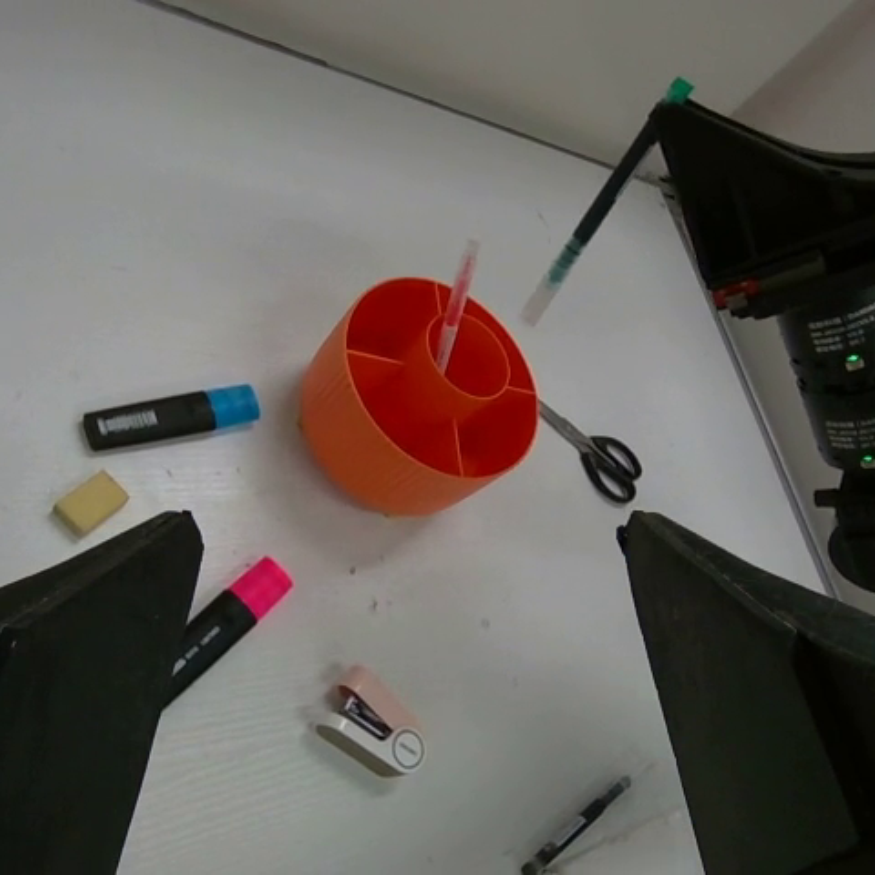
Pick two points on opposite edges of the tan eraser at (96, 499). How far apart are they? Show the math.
Actual span ≈ 3.4 cm
Endpoints: (64, 523), (117, 484)
Span in pixels = √((117 - 64)² + (523 - 484)²) = 66 px
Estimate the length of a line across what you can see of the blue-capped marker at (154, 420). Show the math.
Actual span ≈ 10.4 cm
Endpoints: (85, 433), (257, 401)
Span in pixels = √((257 - 85)² + (433 - 401)²) = 175 px
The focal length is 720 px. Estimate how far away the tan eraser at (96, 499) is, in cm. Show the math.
Distance from the camera = focal length · actual span / span in pixels = 720 · 3.4 / 66 = 37.1 cm
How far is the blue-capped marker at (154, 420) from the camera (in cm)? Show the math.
Distance from the camera = focal length · actual span / span in pixels = 720 · 10.4 / 175 = 42.8 cm
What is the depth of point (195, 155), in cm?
54.6
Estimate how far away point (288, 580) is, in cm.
42.8
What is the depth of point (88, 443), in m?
0.41
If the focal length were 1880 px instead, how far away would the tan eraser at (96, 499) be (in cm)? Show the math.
Distance from the camera = focal length · actual span / span in pixels = 1880 · 3.4 / 66 = 96.8 cm
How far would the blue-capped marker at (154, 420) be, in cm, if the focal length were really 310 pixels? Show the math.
Distance from the camera = focal length · actual span / span in pixels = 310 · 10.4 / 175 = 18.4 cm
